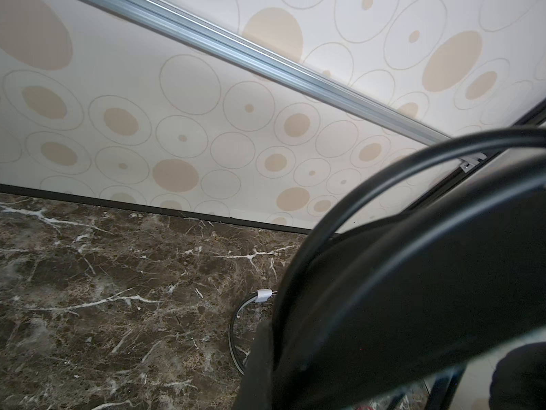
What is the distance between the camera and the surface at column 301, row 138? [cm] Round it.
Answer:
54
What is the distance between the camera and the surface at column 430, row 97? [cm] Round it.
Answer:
49
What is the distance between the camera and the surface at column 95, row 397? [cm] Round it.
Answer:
38
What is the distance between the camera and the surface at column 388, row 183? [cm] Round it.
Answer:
7
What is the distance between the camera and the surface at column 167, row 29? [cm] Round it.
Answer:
32
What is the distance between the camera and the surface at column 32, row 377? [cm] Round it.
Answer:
36
